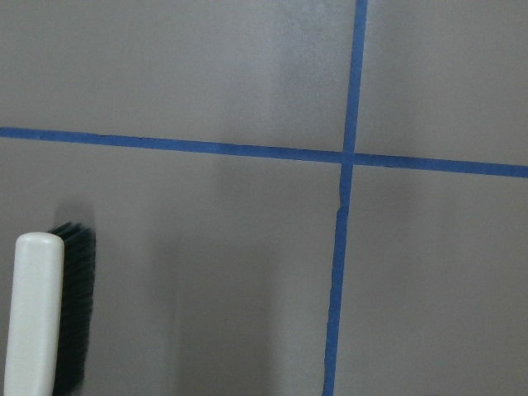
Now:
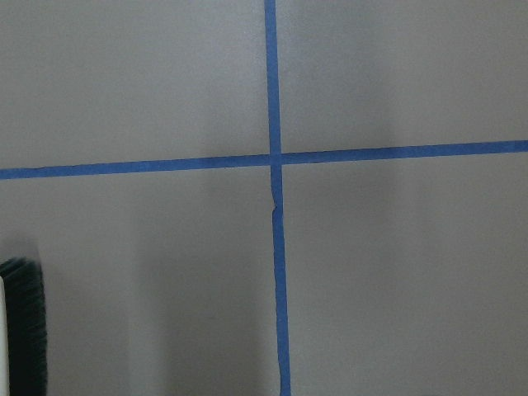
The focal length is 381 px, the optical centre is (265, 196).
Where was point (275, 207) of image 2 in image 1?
[340, 206]
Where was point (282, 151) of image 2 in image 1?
[355, 151]
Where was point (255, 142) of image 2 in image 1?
[328, 138]
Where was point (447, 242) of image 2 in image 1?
[513, 265]
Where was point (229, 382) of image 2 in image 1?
[272, 375]
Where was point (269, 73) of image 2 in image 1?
[352, 70]
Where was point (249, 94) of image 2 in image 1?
[329, 88]
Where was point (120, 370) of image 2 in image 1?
[162, 349]
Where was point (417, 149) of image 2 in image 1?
[494, 167]
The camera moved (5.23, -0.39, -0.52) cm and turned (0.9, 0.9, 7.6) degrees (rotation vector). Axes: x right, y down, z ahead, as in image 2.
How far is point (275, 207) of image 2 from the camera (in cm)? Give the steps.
Same point in image 1: (340, 206)
Lens distortion: small
With the camera's turn undone = (340, 206) rotated by (-0.9, -0.9, -7.6) degrees = (335, 202)
Parallax in x = 335 - 275 = 60 px
Pixels from centre = 335 - 265 = 70 px
Depth = (focal length * move right - pixels from centre * move ahead) / parallax = (381 * 5.23 - 70 * (-0.52)) / 60 = (1992.63 - (-36.4)) / 60 = 2029.03 / 60 = 33.8 cm
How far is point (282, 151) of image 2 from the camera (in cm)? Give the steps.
Same point in image 1: (355, 151)
Lens distortion: small
With the camera's turn undone = (355, 151) rotated by (-0.9, -0.9, -7.6) degrees = (342, 146)
Parallax in x = 342 - 282 = 60 px
Pixels from centre = 342 - 265 = 77 px
Depth = (focal length * move right - pixels from centre * move ahead) / parallax = (381 * 5.23 - 77 * (-0.52)) / 60 = (1992.63 - (-40.04)) / 60 = 2032.67 / 60 = 33.9 cm
